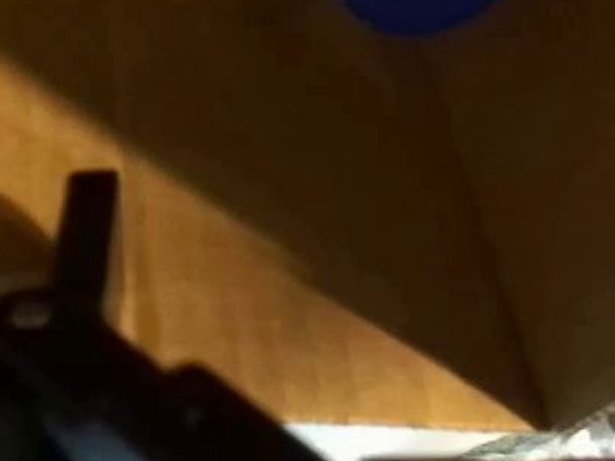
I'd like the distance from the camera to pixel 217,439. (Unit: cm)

9.3 cm

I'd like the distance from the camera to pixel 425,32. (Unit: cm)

18.9 cm

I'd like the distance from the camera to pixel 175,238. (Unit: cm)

16.1 cm

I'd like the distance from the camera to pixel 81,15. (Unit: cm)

17.0 cm

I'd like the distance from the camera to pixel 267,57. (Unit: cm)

19.6 cm

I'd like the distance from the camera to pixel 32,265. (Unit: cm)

14.0 cm

